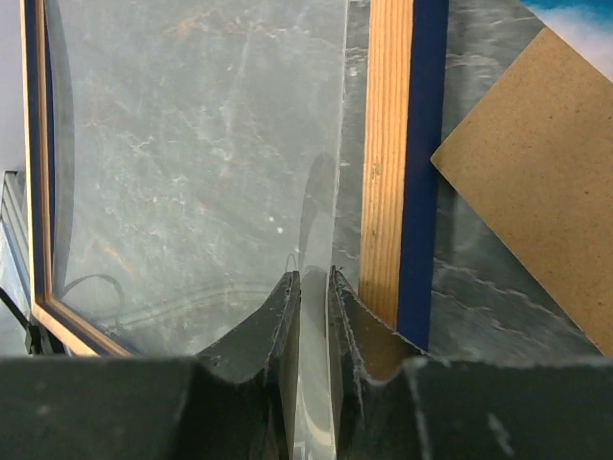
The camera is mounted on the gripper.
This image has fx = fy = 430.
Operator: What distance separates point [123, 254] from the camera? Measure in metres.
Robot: 0.316 m
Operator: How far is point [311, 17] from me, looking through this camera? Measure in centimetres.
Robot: 16.9 cm
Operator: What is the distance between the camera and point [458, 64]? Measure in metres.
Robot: 0.125 m
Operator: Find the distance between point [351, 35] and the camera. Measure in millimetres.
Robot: 156 mm
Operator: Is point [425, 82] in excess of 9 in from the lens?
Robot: no
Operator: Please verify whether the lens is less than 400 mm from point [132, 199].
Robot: yes
